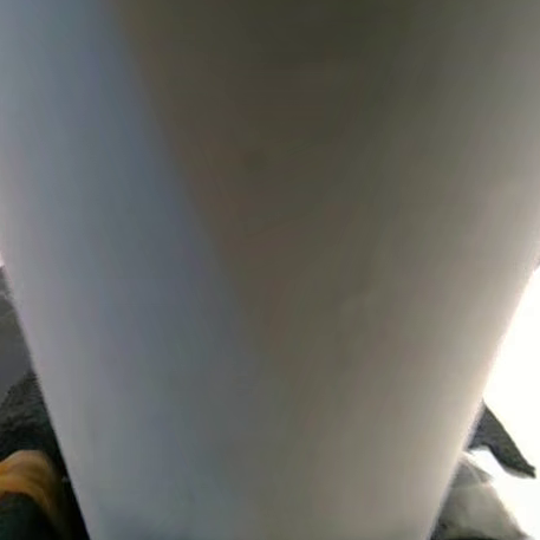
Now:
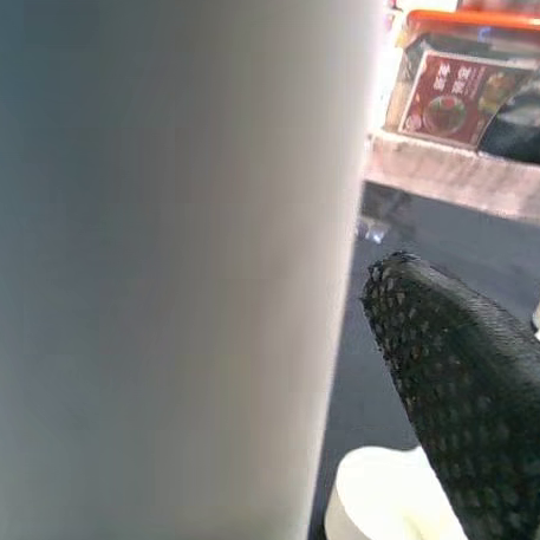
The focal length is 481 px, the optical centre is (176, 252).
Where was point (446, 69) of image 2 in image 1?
out of view
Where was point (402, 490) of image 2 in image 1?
hidden
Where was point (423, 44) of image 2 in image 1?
out of view
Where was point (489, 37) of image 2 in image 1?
out of view
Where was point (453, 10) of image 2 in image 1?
out of view
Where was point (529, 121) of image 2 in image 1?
out of view
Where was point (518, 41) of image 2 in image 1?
out of view
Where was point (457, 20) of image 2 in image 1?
out of view
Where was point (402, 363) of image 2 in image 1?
on the gripper
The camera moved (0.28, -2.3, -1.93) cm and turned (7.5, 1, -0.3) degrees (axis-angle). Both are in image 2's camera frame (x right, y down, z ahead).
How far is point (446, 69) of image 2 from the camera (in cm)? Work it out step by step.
In image 1: out of view, so can't triangulate
Estimated depth ~ 97.6 cm
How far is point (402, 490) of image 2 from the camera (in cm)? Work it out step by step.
In image 1: hidden, so can't triangulate
Estimated depth ~ 22.1 cm
